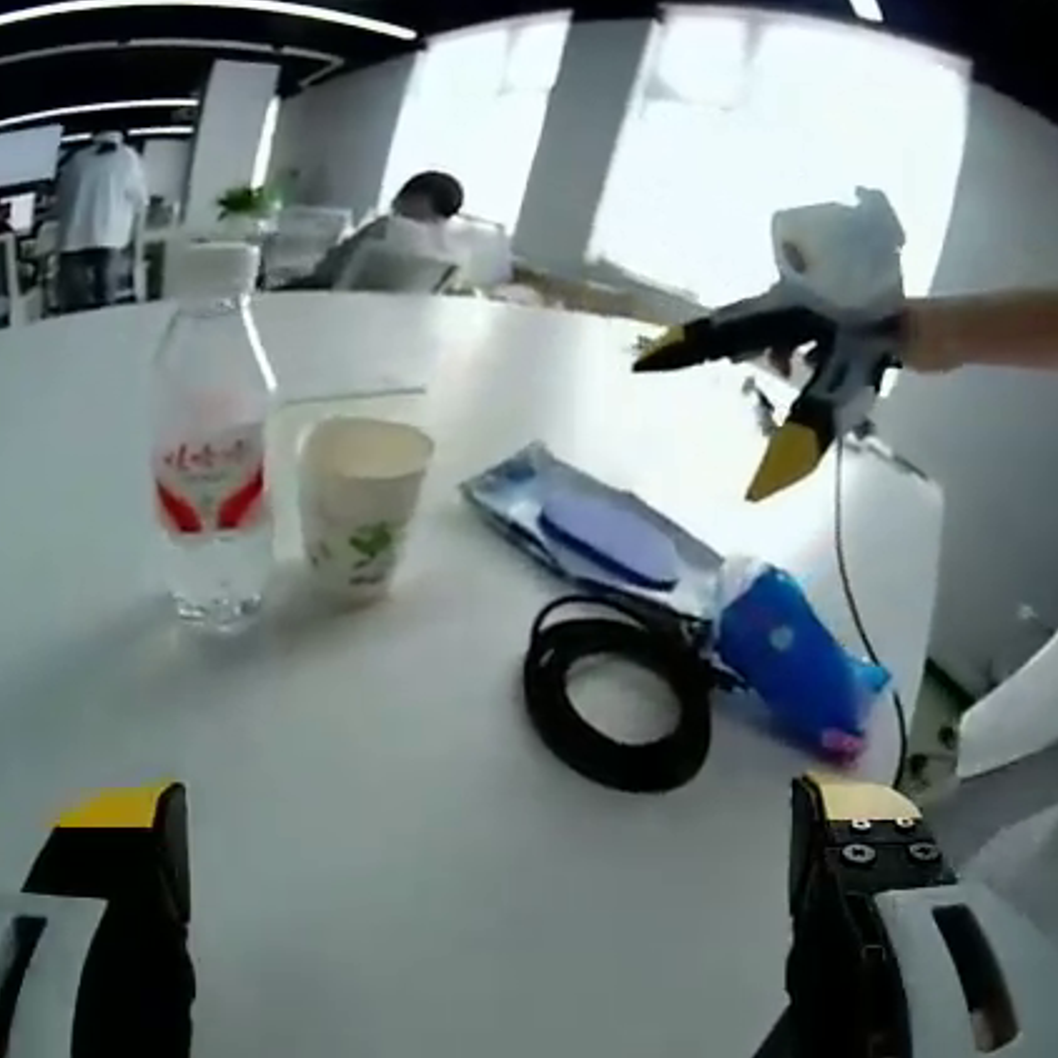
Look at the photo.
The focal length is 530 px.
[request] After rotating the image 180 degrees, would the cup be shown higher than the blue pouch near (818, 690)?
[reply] no
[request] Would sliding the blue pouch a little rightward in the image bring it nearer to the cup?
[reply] no
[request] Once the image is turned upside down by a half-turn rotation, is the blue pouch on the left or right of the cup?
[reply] left
